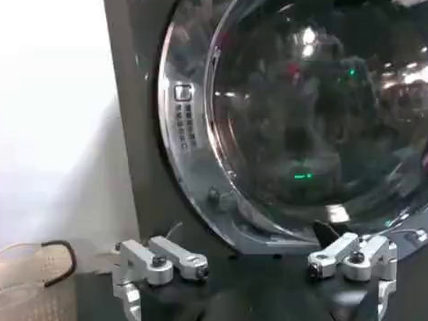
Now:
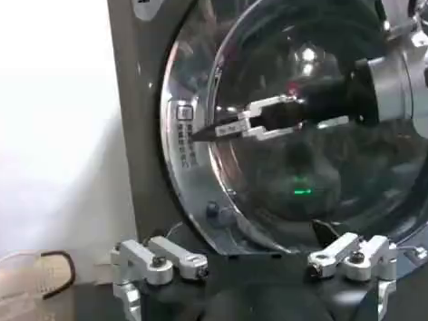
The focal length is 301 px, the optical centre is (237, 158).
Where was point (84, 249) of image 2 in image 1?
[85, 239]
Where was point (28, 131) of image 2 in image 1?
[24, 120]
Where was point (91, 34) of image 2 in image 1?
[85, 19]
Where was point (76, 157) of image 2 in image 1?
[74, 146]
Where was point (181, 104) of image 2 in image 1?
[179, 84]
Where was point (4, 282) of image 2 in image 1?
[4, 272]
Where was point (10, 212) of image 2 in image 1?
[8, 203]
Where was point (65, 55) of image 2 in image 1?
[59, 42]
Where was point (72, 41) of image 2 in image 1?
[66, 27]
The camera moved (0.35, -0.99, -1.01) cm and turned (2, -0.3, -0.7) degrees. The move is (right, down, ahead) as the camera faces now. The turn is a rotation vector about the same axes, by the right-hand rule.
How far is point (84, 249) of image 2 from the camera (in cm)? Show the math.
Same point in image 1: (85, 239)
Lens distortion: small
Without the rotation = (85, 239) rotated by (-2, 0.3, 0.7) degrees = (84, 248)
Shift in y = 248 - 249 = -1 px, too small to triangulate
Depth by eye ≈ 122.2 cm
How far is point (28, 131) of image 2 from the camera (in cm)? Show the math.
Same point in image 1: (24, 120)
Lens distortion: small
Without the rotation = (24, 120) rotated by (-2, 0.3, 0.7) degrees = (28, 128)
Shift in y = 128 - 131 = -3 px, too small to triangulate
Depth by eye ≈ 117.2 cm
